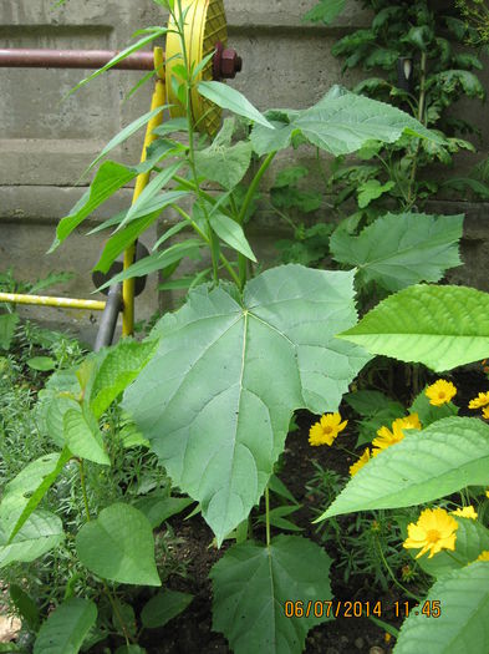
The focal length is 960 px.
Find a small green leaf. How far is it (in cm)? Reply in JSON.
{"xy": [93, 197], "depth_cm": 117.1}
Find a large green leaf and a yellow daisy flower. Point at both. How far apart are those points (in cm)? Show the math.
Large green leaf: pixel (243, 383), depth ~ 109.8 cm
Yellow daisy flower: pixel (432, 532), depth ~ 99.8 cm
Difference in the image plane ~ 24.7 cm
Depth difference = 109.8 - 99.8 = 10.0 cm
Total distance = sqrt(difference in the image plane**2 + depth difference**2) = sqrt(24.7**2 + 10.0**2) = 26.6 cm
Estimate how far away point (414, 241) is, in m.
1.448
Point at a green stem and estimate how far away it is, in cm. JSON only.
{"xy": [254, 187], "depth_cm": 132.1}
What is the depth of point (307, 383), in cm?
109.2
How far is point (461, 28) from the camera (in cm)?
173.4
